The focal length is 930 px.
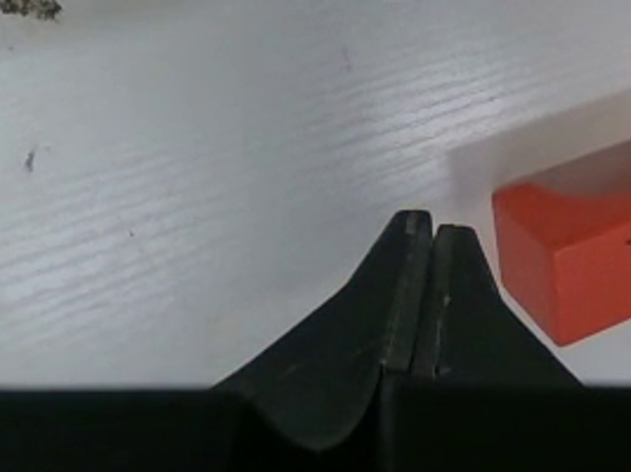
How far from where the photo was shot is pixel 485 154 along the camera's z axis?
0.721 feet

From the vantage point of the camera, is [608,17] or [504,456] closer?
[504,456]

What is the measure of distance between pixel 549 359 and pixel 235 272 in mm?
132

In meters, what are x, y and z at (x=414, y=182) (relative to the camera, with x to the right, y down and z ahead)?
(0.023, -0.013, 0.218)

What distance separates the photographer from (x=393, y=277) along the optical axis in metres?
0.117

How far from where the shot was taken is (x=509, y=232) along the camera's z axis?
221mm

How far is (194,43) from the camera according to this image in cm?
18.7

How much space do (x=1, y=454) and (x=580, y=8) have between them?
0.647 ft

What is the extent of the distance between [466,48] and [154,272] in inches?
3.30

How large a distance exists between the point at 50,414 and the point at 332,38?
166 millimetres

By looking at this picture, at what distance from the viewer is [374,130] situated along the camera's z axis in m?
0.208

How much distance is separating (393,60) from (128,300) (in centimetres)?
7.7

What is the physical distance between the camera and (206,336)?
0.722 ft

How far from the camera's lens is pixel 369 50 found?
0.199 metres

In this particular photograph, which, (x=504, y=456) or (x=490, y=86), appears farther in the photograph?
(x=490, y=86)

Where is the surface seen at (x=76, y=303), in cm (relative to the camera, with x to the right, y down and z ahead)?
(-4.9, 1.3, 20.7)

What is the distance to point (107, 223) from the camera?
0.656ft

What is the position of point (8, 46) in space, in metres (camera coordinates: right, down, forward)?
(-0.056, -0.035, 0.178)

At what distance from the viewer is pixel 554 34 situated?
210 millimetres

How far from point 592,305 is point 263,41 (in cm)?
9.6
